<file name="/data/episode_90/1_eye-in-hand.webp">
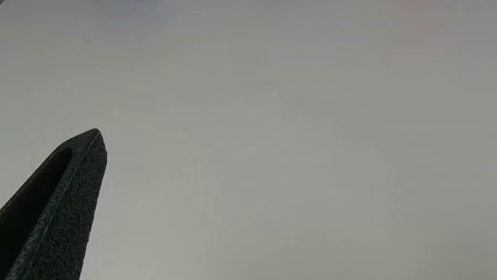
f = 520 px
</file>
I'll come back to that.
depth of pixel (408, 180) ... 29.6 cm.
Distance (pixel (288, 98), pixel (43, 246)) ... 29.0 cm.
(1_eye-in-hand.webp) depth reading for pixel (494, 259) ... 24.9 cm.
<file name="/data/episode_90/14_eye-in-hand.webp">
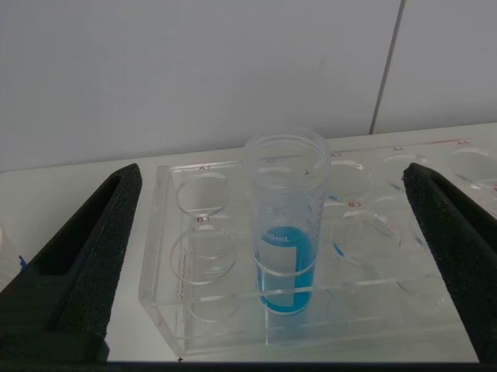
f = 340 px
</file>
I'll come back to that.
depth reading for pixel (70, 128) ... 29.0 cm.
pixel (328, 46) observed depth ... 25.7 cm.
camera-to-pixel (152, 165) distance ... 31.4 cm.
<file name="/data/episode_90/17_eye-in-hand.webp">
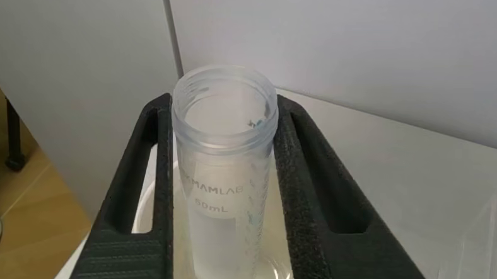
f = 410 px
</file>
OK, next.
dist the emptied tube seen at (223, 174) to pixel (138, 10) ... 29.1 cm.
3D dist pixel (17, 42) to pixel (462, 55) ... 53.7 cm.
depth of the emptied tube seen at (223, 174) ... 12.2 cm.
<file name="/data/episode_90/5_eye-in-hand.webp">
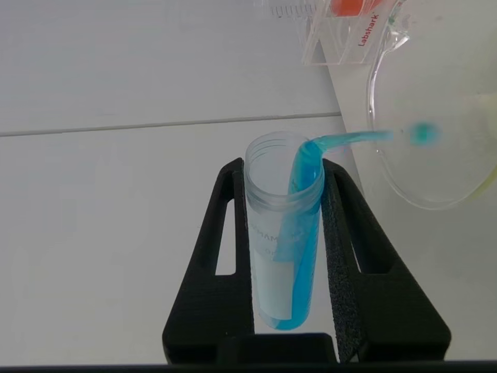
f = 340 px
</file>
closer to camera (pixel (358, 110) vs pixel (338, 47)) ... Pixel (338, 47).
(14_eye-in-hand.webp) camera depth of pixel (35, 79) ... 25.4 cm.
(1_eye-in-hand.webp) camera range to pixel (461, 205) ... 27.7 cm.
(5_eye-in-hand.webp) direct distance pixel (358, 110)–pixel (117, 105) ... 29.7 cm.
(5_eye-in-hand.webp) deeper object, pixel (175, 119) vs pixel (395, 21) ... Pixel (175, 119).
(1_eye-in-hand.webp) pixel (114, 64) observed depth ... 41.8 cm.
